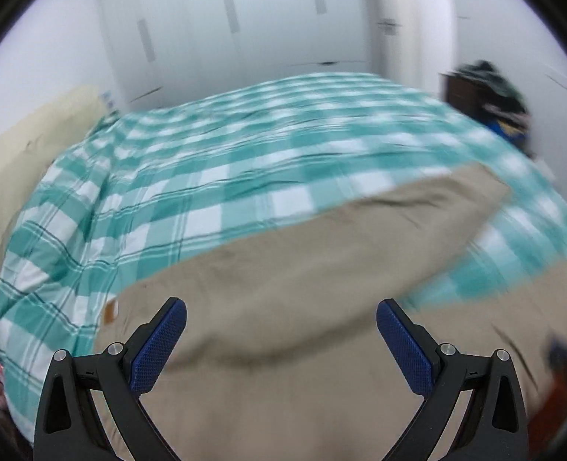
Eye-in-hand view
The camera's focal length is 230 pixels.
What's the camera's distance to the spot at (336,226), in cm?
Around 36.9 cm.

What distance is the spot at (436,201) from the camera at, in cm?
Around 37.2 cm.

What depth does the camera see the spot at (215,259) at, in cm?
Around 36.0 cm.

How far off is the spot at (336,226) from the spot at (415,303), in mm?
Around 177 mm.

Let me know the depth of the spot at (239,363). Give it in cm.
Around 24.0 cm.

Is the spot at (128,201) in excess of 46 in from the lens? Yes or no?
No.

